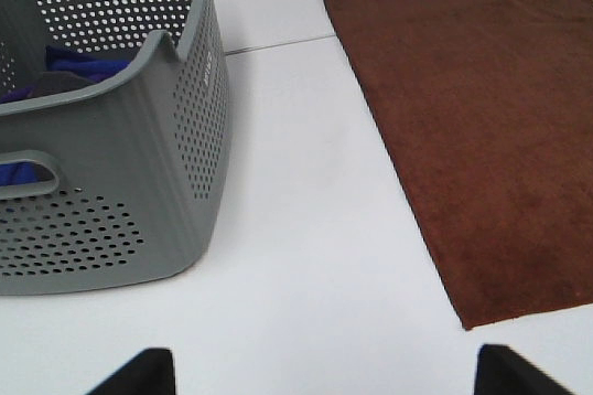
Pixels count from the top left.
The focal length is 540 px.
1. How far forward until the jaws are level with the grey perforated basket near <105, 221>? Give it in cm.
27.0 cm
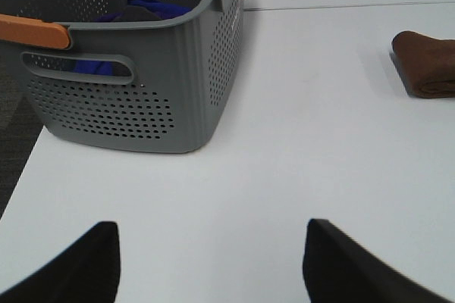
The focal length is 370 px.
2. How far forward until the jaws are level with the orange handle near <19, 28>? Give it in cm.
26.0 cm
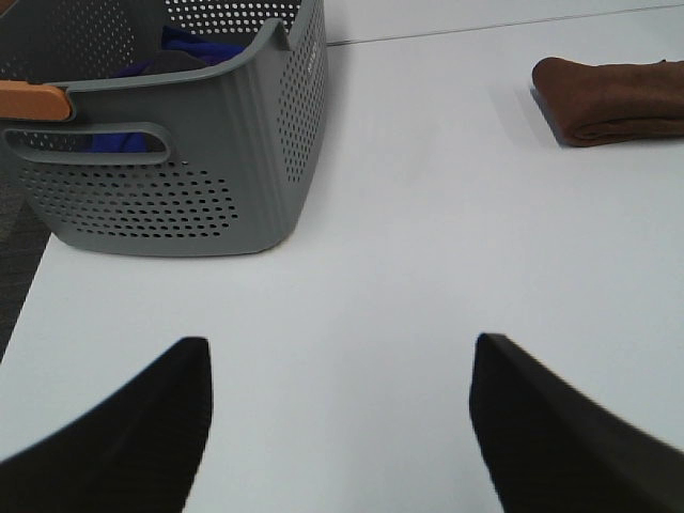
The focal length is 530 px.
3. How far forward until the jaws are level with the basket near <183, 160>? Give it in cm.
26.9 cm
